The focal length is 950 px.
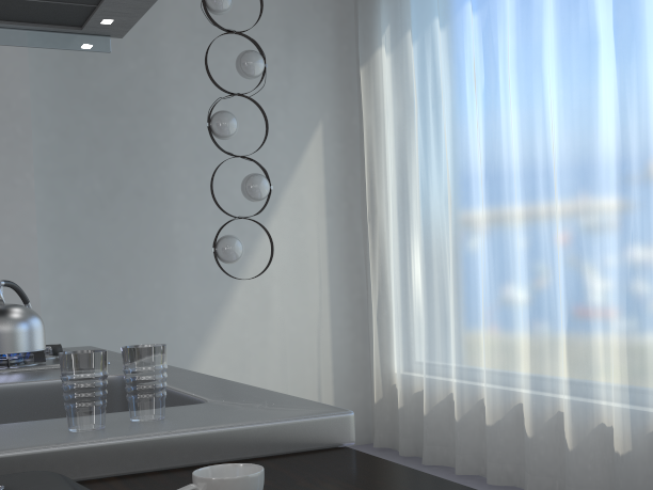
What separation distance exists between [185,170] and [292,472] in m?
4.65

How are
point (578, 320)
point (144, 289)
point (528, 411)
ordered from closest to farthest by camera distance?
point (578, 320), point (528, 411), point (144, 289)

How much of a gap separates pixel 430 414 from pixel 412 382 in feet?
1.02

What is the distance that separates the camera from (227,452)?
1.43 meters

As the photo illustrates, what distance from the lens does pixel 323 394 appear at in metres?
6.15

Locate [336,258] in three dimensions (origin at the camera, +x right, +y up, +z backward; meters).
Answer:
(0.07, -0.09, -6.23)

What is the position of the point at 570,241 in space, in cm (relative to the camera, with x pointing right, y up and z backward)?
(110, 1, -422)

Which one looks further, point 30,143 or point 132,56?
point 132,56

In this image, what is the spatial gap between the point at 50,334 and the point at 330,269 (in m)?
1.80

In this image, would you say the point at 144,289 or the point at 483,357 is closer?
the point at 483,357

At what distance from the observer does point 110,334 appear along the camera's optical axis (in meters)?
5.60

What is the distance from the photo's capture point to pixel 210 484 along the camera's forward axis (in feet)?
3.26

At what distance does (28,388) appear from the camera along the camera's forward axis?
228cm

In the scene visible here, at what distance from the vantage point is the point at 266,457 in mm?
1446

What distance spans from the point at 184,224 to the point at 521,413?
236 cm

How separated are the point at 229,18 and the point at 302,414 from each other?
15.9ft

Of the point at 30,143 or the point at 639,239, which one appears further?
the point at 30,143

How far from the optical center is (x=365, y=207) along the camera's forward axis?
619cm

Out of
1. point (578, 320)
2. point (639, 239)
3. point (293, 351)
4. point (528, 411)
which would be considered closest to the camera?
point (639, 239)

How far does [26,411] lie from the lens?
2.27 meters

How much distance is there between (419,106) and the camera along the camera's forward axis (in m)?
5.42

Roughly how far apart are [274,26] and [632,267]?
10.2 ft

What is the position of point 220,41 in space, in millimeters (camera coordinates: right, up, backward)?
(-652, 1256, -5972)
